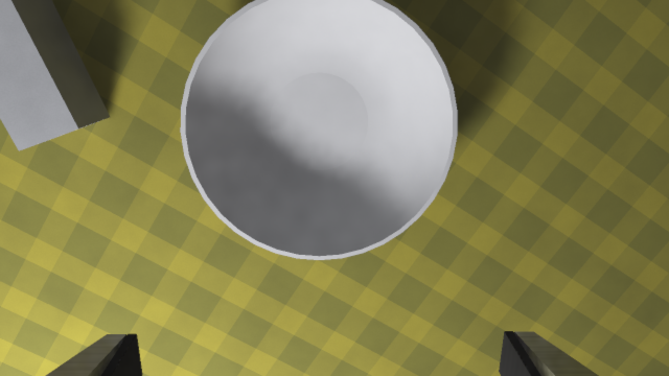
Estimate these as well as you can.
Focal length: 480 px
A straight line from the bowl at x=319, y=124 to the block at x=42, y=75 would be 6.9 inches long.
The block at x=42, y=75 sits 11.1 inches from the camera.
The camera is separated from the bowl at x=319, y=124 by 13.6 inches.
Pixel x=202, y=16 and pixel x=170, y=367 differ in depth, and the closer of them is pixel x=202, y=16.
Pixel x=373, y=112 has a depth from the camera of 13.6 inches.
Along the camera's viewing axis, pixel x=569, y=281 is 15.7 inches out.
Of the two, pixel x=228, y=37 and pixel x=409, y=306, the one nearest the camera is pixel x=228, y=37.
Looking through the camera, pixel x=554, y=231 is about 15.1 inches away.
